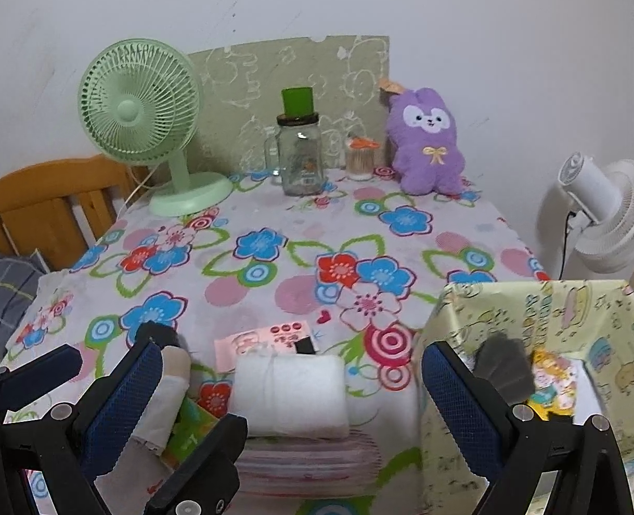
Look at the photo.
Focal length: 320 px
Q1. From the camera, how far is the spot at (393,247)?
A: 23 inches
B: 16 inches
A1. B

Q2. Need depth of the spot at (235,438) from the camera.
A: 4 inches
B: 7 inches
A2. A

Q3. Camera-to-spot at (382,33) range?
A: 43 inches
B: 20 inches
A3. B

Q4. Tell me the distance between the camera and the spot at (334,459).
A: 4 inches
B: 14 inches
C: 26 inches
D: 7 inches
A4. D

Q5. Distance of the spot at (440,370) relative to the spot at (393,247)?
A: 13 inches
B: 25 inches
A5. A

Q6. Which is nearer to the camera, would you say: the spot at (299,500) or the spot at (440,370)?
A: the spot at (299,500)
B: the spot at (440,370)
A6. B

